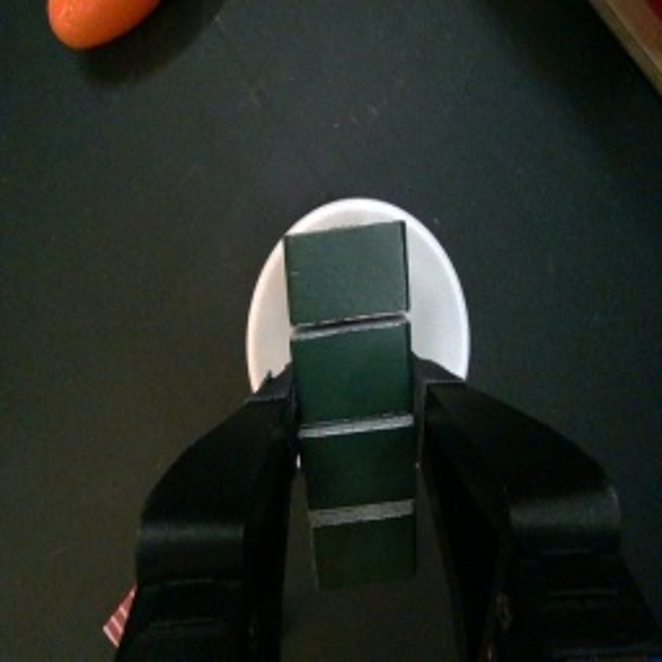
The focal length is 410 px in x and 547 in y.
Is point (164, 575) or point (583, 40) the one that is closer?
point (164, 575)

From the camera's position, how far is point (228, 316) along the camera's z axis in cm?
18.7

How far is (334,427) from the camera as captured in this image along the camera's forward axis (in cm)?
11.2

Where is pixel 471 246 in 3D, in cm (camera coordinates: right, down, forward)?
(6.2, -2.7, 18.0)

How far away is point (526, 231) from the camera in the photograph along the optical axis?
179mm

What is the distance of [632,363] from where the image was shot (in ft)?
0.597

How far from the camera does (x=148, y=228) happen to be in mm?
185

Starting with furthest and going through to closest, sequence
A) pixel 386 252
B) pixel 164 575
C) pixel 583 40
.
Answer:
pixel 583 40 > pixel 386 252 > pixel 164 575

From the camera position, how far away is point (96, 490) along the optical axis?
0.642 feet

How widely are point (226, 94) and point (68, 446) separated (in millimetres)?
146

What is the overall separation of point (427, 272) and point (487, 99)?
6.2 centimetres

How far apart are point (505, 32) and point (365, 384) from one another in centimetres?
13.9

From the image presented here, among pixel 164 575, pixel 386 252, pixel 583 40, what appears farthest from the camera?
pixel 583 40

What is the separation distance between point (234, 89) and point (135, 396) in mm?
115

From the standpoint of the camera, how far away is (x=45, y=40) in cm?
17.9

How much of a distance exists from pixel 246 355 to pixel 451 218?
0.103 m

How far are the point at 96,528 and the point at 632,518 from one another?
0.256 m

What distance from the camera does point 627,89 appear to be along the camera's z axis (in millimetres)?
172

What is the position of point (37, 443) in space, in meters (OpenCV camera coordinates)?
(-0.143, 0.042, 0.195)

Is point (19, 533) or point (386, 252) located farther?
point (19, 533)

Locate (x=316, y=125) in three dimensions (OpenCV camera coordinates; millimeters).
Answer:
(-7, -67, 178)

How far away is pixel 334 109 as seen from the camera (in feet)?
0.582

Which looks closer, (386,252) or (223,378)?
(386,252)
